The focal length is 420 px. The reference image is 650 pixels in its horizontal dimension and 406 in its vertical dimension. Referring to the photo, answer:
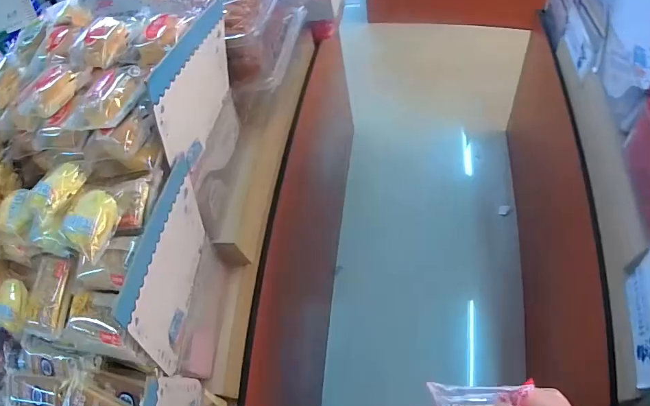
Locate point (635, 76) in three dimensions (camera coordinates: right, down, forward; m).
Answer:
(0.579, -0.262, 0.620)

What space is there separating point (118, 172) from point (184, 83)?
0.159m

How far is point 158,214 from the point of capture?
509 millimetres

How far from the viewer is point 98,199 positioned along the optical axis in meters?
0.467

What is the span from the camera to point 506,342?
1.487 m

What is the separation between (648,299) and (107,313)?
0.825m

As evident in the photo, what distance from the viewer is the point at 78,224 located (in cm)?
44.7

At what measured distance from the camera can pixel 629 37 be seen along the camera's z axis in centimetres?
62.5

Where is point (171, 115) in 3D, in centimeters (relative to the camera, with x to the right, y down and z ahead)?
(-20.5, -11.6, 52.4)

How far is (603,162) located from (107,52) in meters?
0.969

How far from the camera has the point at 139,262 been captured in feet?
1.519

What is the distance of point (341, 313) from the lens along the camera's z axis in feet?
5.217

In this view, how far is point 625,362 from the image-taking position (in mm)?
598

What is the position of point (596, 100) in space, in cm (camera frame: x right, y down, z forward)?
(63.5, -26.3, 83.7)

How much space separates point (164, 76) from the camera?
1.577 feet
